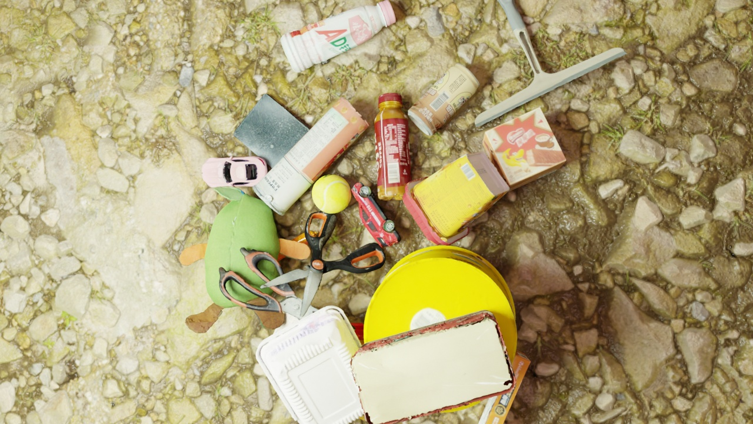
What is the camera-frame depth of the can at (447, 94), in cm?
89.2
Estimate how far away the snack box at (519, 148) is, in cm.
85.6
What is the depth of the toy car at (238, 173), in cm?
94.3
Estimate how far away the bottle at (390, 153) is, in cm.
89.8
